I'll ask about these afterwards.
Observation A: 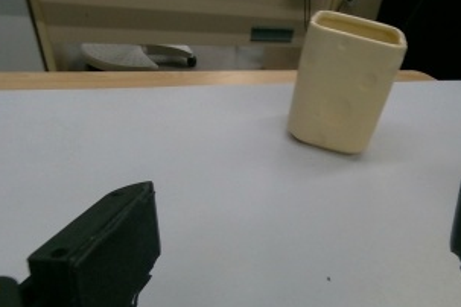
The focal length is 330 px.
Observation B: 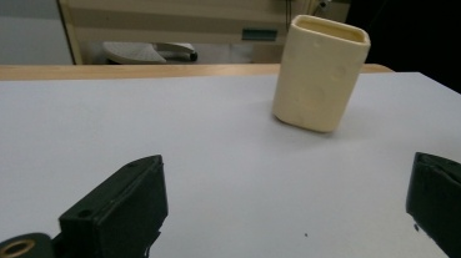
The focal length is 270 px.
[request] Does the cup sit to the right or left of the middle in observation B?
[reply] right
